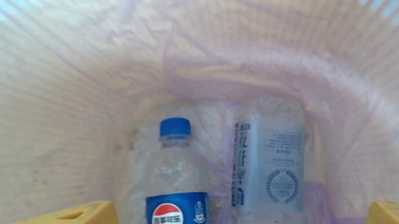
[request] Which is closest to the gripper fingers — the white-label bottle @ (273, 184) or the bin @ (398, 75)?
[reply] The bin
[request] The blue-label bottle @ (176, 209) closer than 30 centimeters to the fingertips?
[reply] Yes
